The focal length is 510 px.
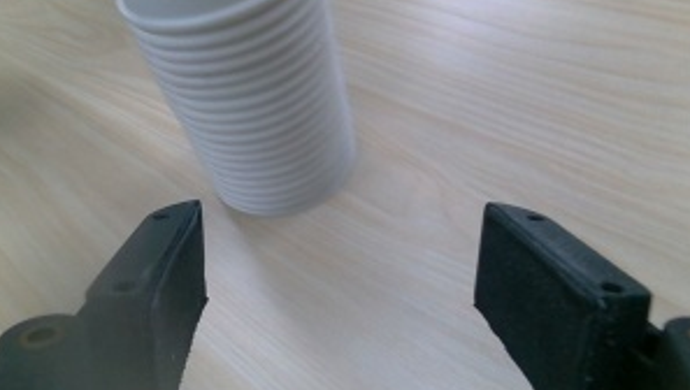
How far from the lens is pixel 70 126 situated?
29.7cm

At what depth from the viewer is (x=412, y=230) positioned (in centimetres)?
21.4

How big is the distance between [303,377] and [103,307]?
0.418 ft

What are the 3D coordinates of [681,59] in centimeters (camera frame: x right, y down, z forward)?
(15.6, -6.3, 25.2)

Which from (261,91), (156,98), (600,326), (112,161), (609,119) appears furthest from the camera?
(156,98)

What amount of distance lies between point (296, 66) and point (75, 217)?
15.2cm

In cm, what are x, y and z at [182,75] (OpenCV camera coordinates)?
(-5.6, -4.1, 17.0)

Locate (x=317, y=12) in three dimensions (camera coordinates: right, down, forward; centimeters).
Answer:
(-1.0, -6.3, 17.6)

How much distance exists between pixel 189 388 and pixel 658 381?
0.160m

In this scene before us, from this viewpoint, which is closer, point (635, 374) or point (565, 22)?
point (635, 374)

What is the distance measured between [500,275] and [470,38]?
218 millimetres

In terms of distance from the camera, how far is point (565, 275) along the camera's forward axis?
7.9 centimetres

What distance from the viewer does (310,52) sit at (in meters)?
0.181

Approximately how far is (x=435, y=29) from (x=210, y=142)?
0.162m

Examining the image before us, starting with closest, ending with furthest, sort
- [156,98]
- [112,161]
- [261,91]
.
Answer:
[261,91], [112,161], [156,98]

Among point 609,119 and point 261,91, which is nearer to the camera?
point 261,91

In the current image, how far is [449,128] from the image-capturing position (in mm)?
247

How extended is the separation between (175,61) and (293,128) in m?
0.052

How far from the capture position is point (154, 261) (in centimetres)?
7.6

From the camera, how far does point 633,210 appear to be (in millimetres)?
206

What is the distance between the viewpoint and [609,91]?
0.808 feet

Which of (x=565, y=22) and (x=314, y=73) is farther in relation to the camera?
(x=565, y=22)

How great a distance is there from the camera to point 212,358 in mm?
190
